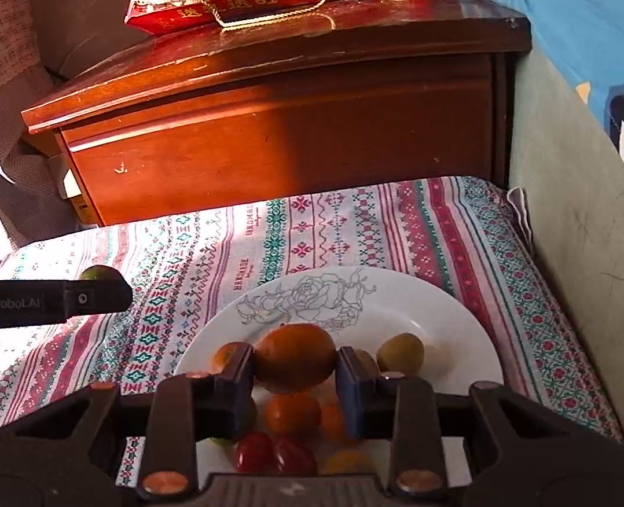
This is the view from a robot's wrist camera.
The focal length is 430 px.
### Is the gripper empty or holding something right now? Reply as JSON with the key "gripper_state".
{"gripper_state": "holding something"}

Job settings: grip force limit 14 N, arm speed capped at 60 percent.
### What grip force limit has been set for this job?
14 N

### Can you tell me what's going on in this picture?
A black gripper holds a round orange fruit above a white plate of assorted fruit on a colourful patterned cloth, with a reddish-brown wooden piece of furniture behind.

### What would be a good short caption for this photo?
Gripper picking fruit from a plate

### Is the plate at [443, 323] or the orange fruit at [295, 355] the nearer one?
Between the plate at [443, 323] and the orange fruit at [295, 355], the one more in the foreground is the orange fruit.

